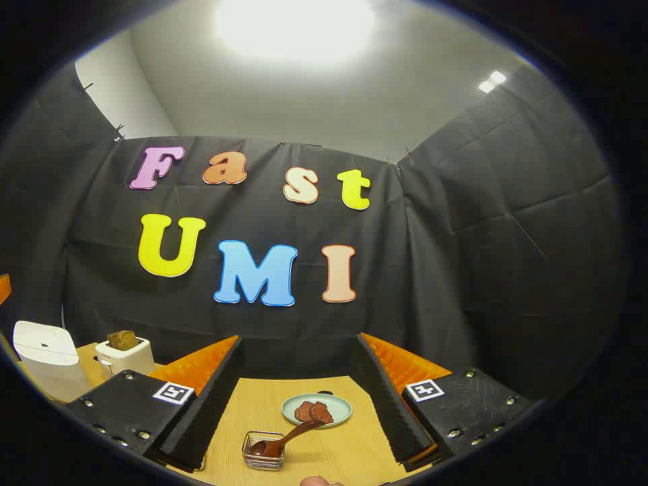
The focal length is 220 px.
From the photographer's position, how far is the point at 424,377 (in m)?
0.08

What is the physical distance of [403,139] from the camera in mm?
2525

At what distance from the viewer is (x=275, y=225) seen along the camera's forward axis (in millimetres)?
1050

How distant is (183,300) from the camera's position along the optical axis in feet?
2.65

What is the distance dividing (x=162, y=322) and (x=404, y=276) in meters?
1.27

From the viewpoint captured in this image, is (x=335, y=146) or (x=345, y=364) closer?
(x=345, y=364)

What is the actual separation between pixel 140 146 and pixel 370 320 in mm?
1890

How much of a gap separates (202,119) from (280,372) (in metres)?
3.46

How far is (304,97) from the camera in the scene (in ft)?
6.81

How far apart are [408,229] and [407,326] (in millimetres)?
628

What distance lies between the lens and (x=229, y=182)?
1.06 meters

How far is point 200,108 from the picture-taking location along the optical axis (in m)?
2.10

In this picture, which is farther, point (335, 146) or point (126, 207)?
point (335, 146)

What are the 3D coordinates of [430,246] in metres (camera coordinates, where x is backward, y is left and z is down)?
(-1.098, -0.593, 0.021)

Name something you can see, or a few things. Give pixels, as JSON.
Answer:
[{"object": "wooden spoon", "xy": [284, 437]}]

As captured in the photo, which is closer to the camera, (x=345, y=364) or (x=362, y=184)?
(x=345, y=364)

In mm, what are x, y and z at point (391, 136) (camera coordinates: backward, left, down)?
(-2527, -953, -1619)

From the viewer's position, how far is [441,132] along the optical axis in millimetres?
1205
